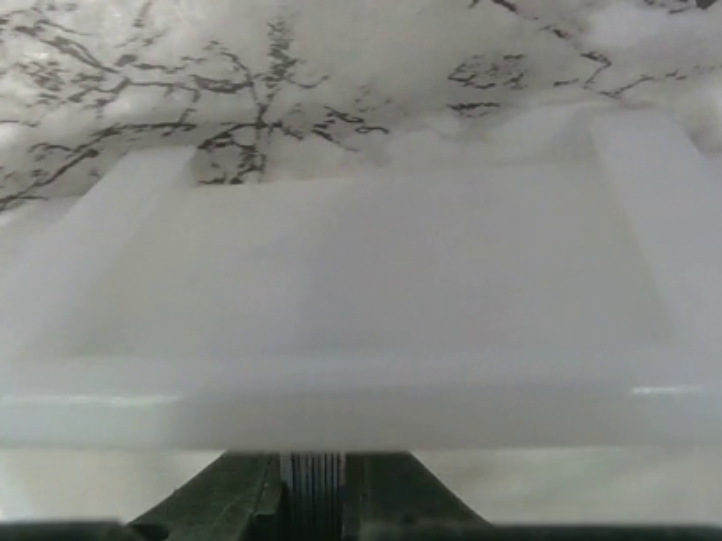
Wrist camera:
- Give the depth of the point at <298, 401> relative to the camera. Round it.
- 3 in
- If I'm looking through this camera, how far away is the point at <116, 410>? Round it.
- 3 in
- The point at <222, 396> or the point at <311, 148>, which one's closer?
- the point at <222, 396>
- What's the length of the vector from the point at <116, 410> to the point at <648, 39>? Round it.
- 4 in
